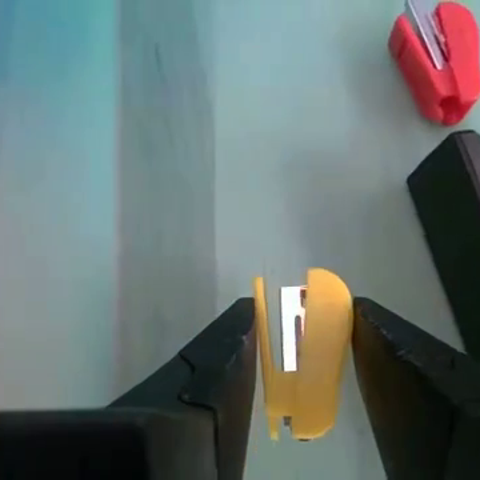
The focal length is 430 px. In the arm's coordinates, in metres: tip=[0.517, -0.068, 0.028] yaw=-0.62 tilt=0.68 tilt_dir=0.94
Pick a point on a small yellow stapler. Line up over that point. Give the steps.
Small yellow stapler: pixel (303, 350)
Going straight down, the gripper lands at: (307, 314)
Error right in the picture ≈ -0.002 m
Error up in the picture ≈ -0.009 m
Picture right, in the arm's axes = (cos(yaw), sin(yaw)) = (cos(-0.62), sin(-0.62)) = (0.814, -0.581)
Picture up, in the arm's axes = (-sin(yaw), cos(yaw)) = (0.581, 0.814)
Move = error right × picture right + error up × picture up = -0.002 × (0.814, -0.581) + (-0.009) × (0.581, 0.814) = (-0.007, -0.006) m
Goal = tip + move = (0.517, -0.068) + (-0.007, -0.006) = (0.510, -0.074) m
Length of the move = √((-0.007)² + (-0.006)²) = 0.009 m
Lined up to begin with (within 0.02 m)? 0.009 < 0.02, so yes
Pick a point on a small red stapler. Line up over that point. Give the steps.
Small red stapler: pixel (436, 55)
Going straight down, the gripper lands at: (307, 314)
Error right in the picture ≈ 0.048 m
Error up in the picture ≈ 0.091 m
Picture right, in the arm's axes = (cos(yaw), sin(yaw)) = (cos(-0.62), sin(-0.62)) = (0.814, -0.581)
Picture up, in the arm's axes = (-sin(yaw), cos(yaw)) = (0.581, 0.814)
Move = error right × picture right + error up × picture up = 0.048 × (0.814, -0.581) + 0.091 × (0.581, 0.814) = (0.092, 0.046) m
Goal = tip + move = (0.517, -0.068) + (0.092, 0.046) = (0.609, -0.022) m
Length of the move = √(0.092² + 0.046²) = 0.103 m
Lined up to begin with (within 0.02 m)? 0.103 ≥ 0.02, so no
